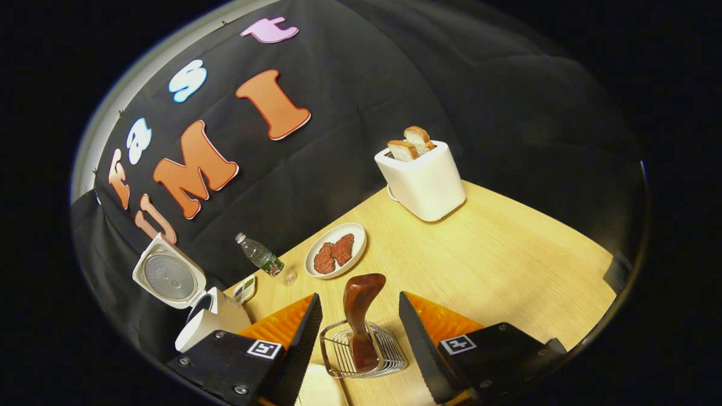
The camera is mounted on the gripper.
<question>i need the depth for pixel (417,174)
Use m.</question>
<answer>0.328 m</answer>
<question>Is distance camera to pixel (387,322) smaller than 0.48 m? Write 1 for yes and 0 for no.</question>
<answer>1</answer>
<question>distance camera pixel (285,126)
Use m.</question>
<answer>0.571 m</answer>
<question>how far away is pixel (417,174) from pixel (340,102)
Use m.</question>
<answer>0.451 m</answer>
<question>How far does pixel (285,126) sit from pixel (387,322) (m)?</question>
<answer>0.666 m</answer>
